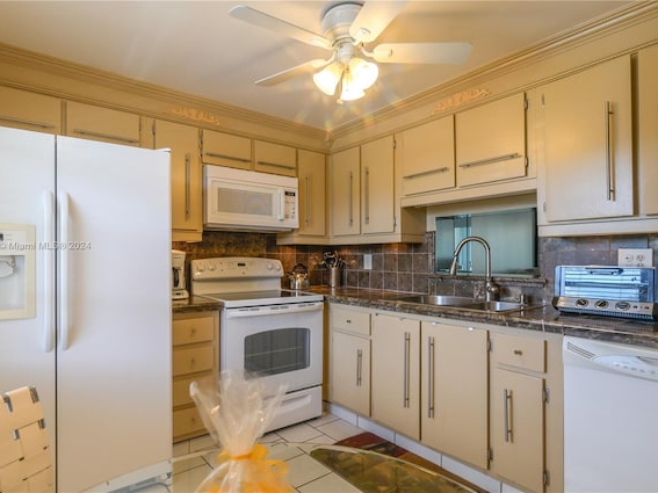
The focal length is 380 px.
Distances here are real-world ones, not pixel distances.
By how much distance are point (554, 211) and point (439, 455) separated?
57.7 inches

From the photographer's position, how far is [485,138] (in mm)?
2284

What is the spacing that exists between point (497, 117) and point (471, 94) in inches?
9.5

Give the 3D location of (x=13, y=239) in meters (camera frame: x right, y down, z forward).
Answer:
(-1.26, -0.03, 1.45)

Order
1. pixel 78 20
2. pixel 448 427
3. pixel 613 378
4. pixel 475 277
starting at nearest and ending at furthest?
1. pixel 613 378
2. pixel 78 20
3. pixel 448 427
4. pixel 475 277

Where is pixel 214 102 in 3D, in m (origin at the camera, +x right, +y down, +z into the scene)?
(-0.84, -1.04, 2.70)

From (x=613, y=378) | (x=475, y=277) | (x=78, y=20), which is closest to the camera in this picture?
(x=613, y=378)

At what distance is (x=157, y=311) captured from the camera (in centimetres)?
182

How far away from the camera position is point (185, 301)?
8.05 ft

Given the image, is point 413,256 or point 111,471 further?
point 413,256

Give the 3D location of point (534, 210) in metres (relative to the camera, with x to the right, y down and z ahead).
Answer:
(1.25, -0.22, 2.36)

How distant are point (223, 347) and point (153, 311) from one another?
69 cm

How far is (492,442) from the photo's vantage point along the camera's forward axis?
1865 mm

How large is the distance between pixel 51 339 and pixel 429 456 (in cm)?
203

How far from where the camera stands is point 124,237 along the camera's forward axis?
5.69 feet

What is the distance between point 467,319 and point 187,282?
1984 millimetres

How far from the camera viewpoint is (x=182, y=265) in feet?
8.38

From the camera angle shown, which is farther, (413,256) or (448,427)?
(413,256)

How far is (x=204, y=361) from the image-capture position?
2.34 metres

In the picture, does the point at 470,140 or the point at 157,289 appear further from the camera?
the point at 470,140

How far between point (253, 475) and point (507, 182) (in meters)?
2.05

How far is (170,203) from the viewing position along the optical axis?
74.1 inches

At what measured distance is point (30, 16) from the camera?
169cm
